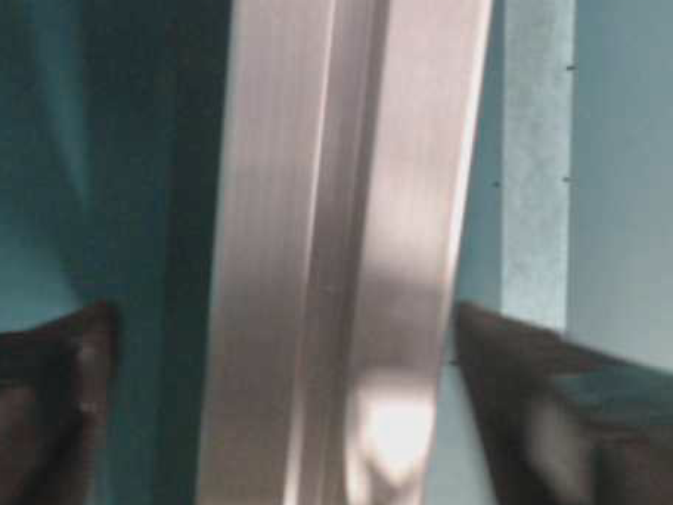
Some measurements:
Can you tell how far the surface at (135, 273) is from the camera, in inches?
7.0 inches
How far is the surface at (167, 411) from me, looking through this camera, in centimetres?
18.2 centimetres
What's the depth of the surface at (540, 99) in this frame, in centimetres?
17.4 centimetres
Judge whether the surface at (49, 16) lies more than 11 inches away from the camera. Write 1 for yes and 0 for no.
0
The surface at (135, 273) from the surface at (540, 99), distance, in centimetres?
8.2 centimetres
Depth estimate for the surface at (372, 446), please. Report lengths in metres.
0.129 metres
